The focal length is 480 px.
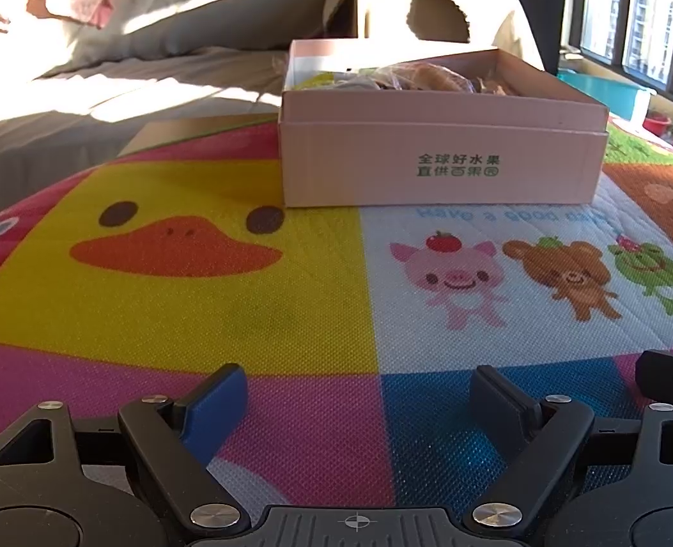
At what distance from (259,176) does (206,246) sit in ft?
0.293

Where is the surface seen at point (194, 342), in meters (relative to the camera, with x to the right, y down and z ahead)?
(-0.056, 0.027, 0.181)

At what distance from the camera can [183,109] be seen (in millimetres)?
743

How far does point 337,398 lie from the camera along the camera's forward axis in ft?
0.526

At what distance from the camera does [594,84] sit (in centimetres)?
116.3

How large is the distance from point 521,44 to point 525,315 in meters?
0.601

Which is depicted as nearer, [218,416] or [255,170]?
[218,416]

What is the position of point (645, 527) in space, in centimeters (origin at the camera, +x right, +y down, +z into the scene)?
(4.4, 3.7, 5.1)

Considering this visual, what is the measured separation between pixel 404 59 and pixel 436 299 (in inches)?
11.49

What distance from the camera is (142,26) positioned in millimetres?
1127

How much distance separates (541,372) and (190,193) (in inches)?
8.85

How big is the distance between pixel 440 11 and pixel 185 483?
713 mm

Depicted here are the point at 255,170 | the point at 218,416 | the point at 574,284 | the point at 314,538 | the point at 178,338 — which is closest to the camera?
the point at 314,538

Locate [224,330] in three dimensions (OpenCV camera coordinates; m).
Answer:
(-0.045, 0.023, 0.188)

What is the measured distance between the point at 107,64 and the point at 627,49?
11.078ft

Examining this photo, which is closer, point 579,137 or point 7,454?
point 7,454

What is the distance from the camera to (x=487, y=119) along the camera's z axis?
24.4cm

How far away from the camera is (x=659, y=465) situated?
64mm

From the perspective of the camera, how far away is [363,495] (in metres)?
0.129

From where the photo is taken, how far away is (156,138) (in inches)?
15.63

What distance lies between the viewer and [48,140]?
713 millimetres

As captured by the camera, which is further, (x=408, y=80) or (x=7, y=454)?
(x=408, y=80)

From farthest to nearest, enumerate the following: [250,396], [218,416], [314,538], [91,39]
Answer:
1. [91,39]
2. [250,396]
3. [218,416]
4. [314,538]
